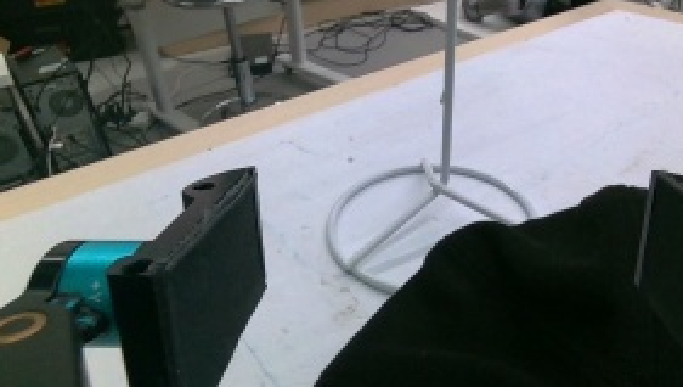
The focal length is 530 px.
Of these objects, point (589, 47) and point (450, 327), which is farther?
point (589, 47)

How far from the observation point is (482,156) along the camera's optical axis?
413mm

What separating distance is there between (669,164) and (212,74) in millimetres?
2192

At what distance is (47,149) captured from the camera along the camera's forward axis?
1457 millimetres

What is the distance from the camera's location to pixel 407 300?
23.3 centimetres

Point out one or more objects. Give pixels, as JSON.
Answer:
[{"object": "hat", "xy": [528, 346]}]

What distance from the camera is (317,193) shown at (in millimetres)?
392

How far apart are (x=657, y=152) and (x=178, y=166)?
384mm

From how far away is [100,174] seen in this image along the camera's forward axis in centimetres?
44.3

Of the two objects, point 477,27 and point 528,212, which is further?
point 477,27

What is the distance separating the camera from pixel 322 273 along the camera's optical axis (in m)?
0.320

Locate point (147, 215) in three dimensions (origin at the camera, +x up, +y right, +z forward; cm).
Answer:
(-1.5, -13.5, 38.9)

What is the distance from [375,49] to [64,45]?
1423 millimetres

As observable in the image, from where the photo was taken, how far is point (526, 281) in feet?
0.630

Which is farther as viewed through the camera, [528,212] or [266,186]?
[266,186]

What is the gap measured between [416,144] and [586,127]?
14.9 cm

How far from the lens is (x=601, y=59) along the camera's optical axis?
0.554 m

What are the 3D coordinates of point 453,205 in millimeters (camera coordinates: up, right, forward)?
(-8, 78, 362)
